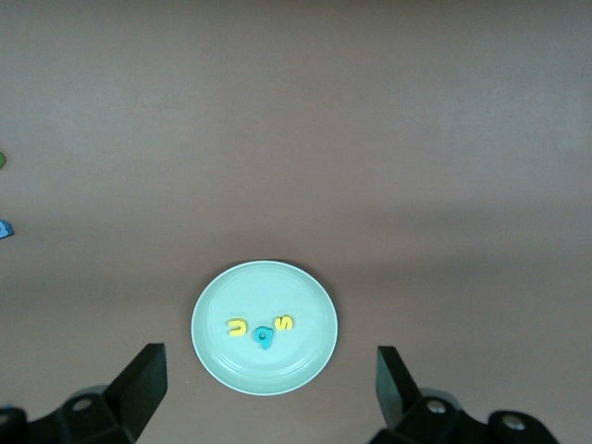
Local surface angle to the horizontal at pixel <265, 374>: 23 degrees
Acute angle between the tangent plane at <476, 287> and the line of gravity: 90 degrees
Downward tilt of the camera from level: 79 degrees
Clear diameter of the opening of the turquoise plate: 187 millimetres
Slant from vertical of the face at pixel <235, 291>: 87 degrees
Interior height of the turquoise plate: 20 millimetres
